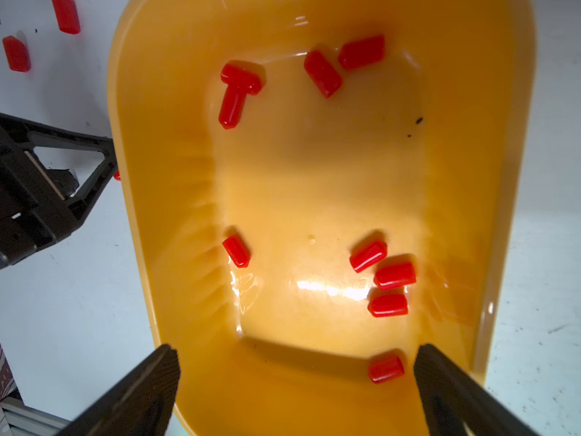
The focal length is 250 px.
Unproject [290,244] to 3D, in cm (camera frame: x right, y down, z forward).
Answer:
(0.0, 1.7, 17.5)

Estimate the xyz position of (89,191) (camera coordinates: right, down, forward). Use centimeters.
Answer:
(-13.6, -1.6, 16.9)

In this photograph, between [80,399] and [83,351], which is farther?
[80,399]

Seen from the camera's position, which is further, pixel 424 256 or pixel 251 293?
pixel 251 293

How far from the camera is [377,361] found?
0.17m

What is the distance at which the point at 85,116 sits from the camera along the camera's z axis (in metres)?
0.21

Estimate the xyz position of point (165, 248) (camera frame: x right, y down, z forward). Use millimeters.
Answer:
(-70, 16, 140)

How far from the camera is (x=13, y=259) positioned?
13.0cm

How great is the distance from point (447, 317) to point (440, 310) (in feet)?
0.03

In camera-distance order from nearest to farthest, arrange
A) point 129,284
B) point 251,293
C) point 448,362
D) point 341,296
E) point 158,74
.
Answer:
point 448,362, point 158,74, point 341,296, point 251,293, point 129,284

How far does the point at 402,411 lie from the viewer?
0.15 m

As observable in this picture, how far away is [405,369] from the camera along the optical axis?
16.7 cm

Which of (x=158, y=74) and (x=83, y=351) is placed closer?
(x=158, y=74)

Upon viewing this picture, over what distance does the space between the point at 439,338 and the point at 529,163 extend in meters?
0.10

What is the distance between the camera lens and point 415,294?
0.16 meters

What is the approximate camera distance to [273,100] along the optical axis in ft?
0.51

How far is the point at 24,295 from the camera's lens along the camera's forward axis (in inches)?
11.90

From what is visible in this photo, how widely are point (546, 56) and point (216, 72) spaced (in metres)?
0.17

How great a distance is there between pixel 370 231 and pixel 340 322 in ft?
0.22

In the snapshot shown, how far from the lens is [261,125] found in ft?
0.53

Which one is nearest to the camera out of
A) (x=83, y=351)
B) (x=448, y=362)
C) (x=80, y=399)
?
(x=448, y=362)

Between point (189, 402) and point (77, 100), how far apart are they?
9.15 inches

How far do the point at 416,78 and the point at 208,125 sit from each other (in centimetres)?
12.7
